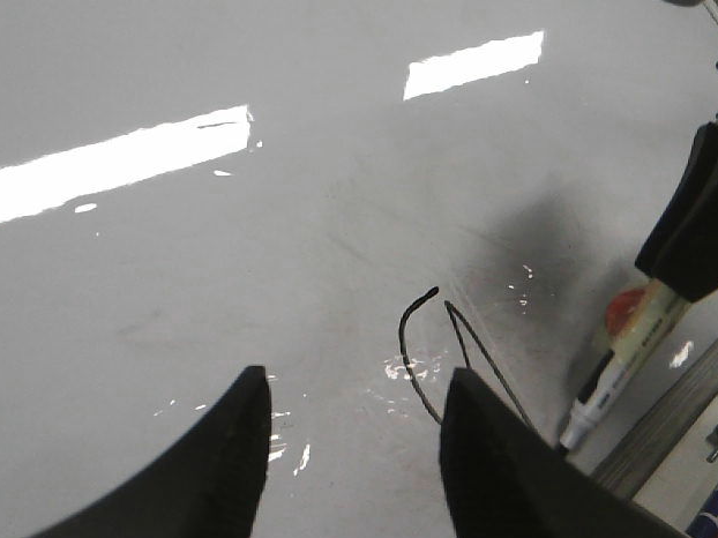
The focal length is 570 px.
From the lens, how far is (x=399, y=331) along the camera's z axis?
25.9cm

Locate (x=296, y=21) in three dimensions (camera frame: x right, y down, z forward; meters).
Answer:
(-0.033, -0.128, 0.291)

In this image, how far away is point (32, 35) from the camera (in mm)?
220

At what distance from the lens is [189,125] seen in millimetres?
242

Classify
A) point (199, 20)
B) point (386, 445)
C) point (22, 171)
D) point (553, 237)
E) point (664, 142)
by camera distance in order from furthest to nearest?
point (664, 142)
point (553, 237)
point (199, 20)
point (386, 445)
point (22, 171)

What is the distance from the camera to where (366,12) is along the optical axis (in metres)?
0.319

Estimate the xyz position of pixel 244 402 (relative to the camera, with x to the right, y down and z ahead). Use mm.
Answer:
(-19, 22, 94)

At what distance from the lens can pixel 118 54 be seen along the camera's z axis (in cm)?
23.6

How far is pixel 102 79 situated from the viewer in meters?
0.229

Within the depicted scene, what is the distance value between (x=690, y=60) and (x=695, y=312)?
261 millimetres

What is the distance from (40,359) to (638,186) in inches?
14.68

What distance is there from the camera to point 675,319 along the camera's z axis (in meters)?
0.248

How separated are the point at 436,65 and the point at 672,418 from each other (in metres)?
0.240

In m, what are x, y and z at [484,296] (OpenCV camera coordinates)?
(0.064, 0.014, 0.291)

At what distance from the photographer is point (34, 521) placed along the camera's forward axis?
6.93 inches

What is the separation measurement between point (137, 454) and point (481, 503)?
143 millimetres

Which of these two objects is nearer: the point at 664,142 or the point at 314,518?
the point at 314,518

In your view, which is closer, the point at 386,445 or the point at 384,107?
the point at 386,445

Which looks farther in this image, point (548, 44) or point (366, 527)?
point (548, 44)

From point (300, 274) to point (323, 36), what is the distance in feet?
0.444

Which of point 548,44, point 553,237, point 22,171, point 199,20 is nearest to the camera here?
point 22,171

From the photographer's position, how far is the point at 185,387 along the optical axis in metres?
0.208

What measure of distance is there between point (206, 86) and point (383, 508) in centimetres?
19.3
